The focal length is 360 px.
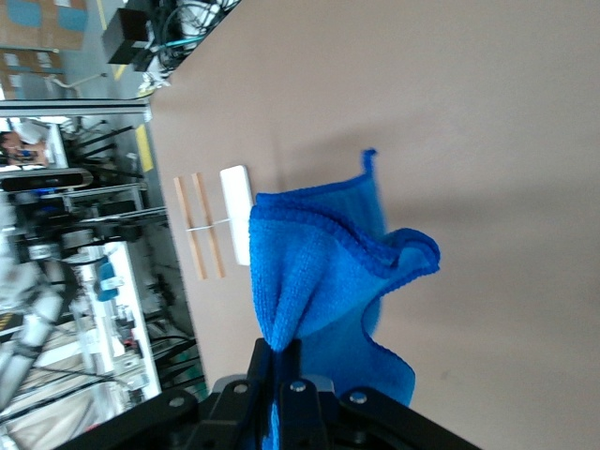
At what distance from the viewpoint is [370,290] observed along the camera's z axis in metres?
0.151

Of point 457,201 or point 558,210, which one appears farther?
point 457,201

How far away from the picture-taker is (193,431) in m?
0.090

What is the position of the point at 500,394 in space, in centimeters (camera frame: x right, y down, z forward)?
(25.3, 21.4, 45.9)

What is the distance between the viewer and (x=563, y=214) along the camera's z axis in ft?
1.202

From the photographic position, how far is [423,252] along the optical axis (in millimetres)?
156

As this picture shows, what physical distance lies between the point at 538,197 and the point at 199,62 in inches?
33.12

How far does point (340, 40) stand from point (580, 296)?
0.459m

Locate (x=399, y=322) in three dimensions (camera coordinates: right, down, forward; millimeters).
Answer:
(153, 150, 569)

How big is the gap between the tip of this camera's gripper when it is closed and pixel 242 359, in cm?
99.4

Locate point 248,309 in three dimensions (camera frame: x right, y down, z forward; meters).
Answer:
(-0.144, 0.225, 0.979)

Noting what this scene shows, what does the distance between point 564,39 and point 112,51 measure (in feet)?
3.865

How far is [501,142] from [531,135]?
0.102ft

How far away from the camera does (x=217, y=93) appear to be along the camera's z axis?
0.876m

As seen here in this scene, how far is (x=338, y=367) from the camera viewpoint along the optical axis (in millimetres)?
158

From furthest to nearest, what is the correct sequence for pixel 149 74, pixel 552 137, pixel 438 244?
1. pixel 149 74
2. pixel 438 244
3. pixel 552 137

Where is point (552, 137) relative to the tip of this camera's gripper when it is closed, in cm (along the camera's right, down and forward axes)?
(26.2, -14.9, 19.7)

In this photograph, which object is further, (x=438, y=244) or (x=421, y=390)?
(x=421, y=390)

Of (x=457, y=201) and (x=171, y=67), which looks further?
(x=171, y=67)

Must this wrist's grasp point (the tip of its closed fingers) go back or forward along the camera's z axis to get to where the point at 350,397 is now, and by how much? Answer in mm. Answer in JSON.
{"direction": "back", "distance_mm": 55}

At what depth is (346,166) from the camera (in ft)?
1.949

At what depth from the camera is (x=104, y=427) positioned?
0.097 m

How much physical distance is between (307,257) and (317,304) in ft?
0.066

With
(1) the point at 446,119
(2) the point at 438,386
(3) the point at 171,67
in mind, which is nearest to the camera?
(1) the point at 446,119

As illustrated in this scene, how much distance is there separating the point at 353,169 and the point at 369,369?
1.481ft

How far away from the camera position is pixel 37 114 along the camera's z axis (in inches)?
43.59

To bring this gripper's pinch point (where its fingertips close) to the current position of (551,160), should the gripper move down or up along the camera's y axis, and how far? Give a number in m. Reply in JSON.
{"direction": "up", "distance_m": 0.127}
